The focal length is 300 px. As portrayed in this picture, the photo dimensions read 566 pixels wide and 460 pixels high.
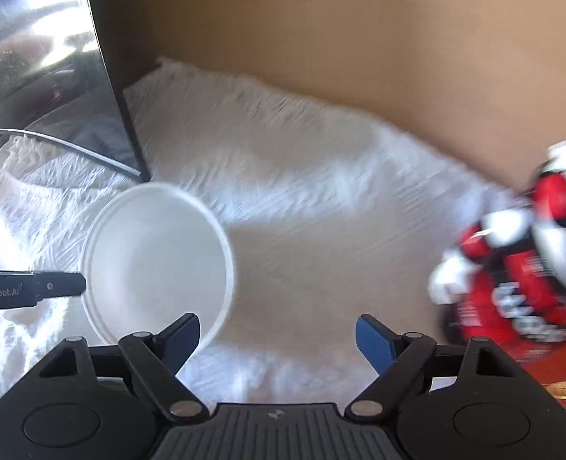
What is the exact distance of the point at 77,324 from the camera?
0.864ft

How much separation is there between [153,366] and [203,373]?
221mm

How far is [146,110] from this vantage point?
13.18 inches

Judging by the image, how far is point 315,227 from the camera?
0.28m

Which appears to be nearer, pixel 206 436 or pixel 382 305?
pixel 206 436

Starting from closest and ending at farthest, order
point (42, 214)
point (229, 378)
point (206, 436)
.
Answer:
point (206, 436) → point (229, 378) → point (42, 214)

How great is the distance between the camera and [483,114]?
20.2cm

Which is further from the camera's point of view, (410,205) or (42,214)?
(42,214)

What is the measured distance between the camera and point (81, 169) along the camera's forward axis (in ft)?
1.11

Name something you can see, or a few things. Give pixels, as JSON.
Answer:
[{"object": "red box", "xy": [527, 297]}]

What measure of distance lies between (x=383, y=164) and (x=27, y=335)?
446mm

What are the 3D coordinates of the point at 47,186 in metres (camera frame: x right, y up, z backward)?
(-0.338, 0.069, -0.345)

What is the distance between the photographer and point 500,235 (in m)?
0.16

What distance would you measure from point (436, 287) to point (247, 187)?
196 millimetres

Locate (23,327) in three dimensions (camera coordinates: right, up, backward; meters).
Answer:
(-0.328, -0.117, -0.269)

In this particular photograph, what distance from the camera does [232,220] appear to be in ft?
0.98

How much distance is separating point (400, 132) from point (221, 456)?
0.935 feet

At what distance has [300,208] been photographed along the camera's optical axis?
0.935 feet
